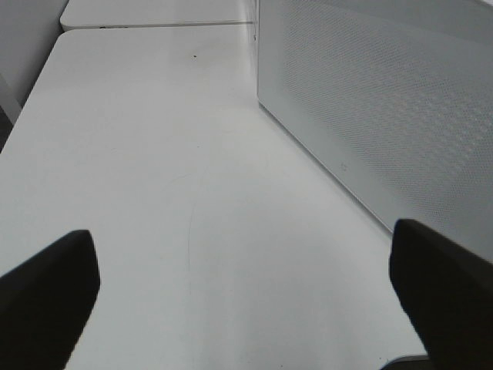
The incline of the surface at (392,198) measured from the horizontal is 86°.
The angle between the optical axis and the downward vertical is 38°.
